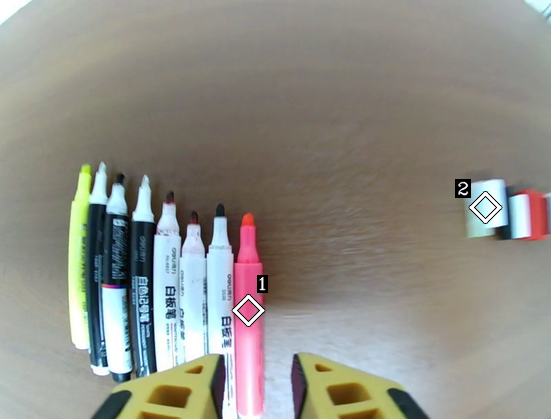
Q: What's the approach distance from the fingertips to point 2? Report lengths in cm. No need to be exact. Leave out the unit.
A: 8
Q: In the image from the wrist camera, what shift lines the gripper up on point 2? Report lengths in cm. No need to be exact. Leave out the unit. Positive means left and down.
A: -15, -2
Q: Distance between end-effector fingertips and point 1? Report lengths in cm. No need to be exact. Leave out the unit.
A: 6
